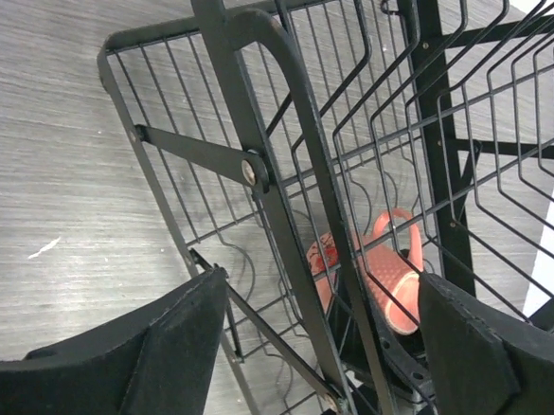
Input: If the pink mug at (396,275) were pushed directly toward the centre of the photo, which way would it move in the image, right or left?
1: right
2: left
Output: 2
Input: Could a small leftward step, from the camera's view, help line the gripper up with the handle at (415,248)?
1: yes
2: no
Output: 2
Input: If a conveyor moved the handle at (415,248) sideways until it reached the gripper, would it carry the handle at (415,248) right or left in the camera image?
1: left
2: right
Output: 1
